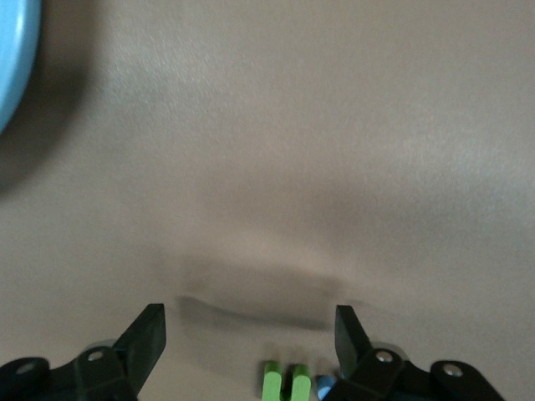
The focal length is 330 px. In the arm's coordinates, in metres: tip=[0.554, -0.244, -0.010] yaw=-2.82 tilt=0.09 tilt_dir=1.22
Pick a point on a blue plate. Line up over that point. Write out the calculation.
Blue plate: pixel (19, 14)
Spot straight below the gripper: (249, 326)
Error right in the image ≈ -0.072 m
Error up in the image ≈ 0.136 m
Image right, in the arm's axes = (cos(yaw), sin(yaw)) = (cos(-2.82), sin(-2.82)) = (-0.949, -0.316)
Image up, in the arm's axes = (-sin(yaw), cos(yaw)) = (0.316, -0.949)
Move = error right * image right + error up * image up = -0.072 * (-0.949, -0.316) + 0.136 * (0.316, -0.949) = (0.111, -0.106) m
Goal = tip + move = (0.554, -0.244) + (0.111, -0.106) = (0.665, -0.350) m
Length of the move = sqrt(0.111^2 + (-0.106)^2) = 0.153 m
Lined up before moving (within 0.02 m)? 0.153 >= 0.02, so no
